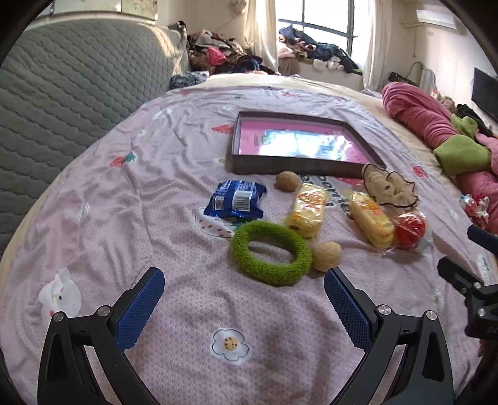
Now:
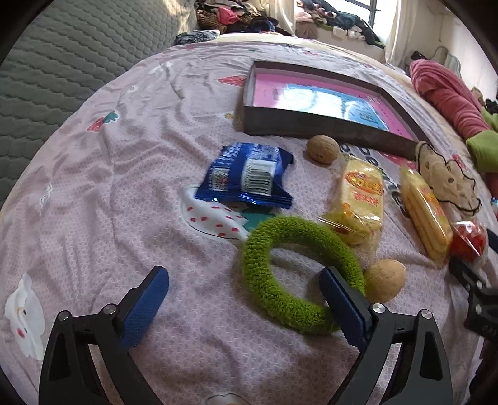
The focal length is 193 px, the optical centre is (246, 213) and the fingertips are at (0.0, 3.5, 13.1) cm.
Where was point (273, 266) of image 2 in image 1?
[252, 251]
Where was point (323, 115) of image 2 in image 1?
[290, 157]
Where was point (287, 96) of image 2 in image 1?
[265, 141]
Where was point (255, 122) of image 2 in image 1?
[241, 165]
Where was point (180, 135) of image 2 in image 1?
[189, 175]
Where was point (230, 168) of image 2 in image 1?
[224, 196]
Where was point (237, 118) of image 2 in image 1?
[228, 162]
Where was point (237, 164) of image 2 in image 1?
[229, 194]
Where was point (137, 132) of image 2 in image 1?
[155, 171]
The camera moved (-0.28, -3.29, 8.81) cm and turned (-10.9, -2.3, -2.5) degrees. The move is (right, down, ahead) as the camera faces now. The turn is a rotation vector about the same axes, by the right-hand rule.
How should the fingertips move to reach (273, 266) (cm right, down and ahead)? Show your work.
In image 1: (252, 251)
Lens distortion: small
Corrected for the turn = (252, 251) rotated by (10.9, 2.3, 2.5) degrees = (259, 214)
Disparity in y = 214 - 266 = -52 px
Pixels from centre = 214 - 213 = 1 px
Depth = (focal length * move down - pixels from centre * move ahead) / disparity = (193 * (-3.29) - 1 * 8.81) / (-52) = (-634.97 - 8.81) / (-52) = -643.78 / (-52) = 12.4 cm
Right of the camera = (x - centre x) * depth / focal length = (273 - 246) * 12.4 / 193 = 1.7 cm
Down from the camera = (y - centre y) * depth / focal length = (266 - 213) * 12.4 / 193 = 3.4 cm
From the fingertips = (right, down, depth) - fingertips = (1.7, 3.4, 12.4) - (0.0, 3.5, 13.1) = (1.7, -0.1, -0.7) cm
If I closed now, would that point be between the fingertips? yes
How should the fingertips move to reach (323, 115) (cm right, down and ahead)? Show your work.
In image 1: (290, 157)
Lens distortion: too large to triangulate
Estimated depth ≈ 18.2 cm
Right of the camera ≈ 8.7 cm
Down from the camera ≈ -10.9 cm
From the fingertips = (right, down, depth) - fingertips = (8.7, -10.9, 18.2) - (0.0, 3.5, 13.1) = (8.7, -14.4, 5.1) cm
If I closed now, would that point be between the fingertips? no
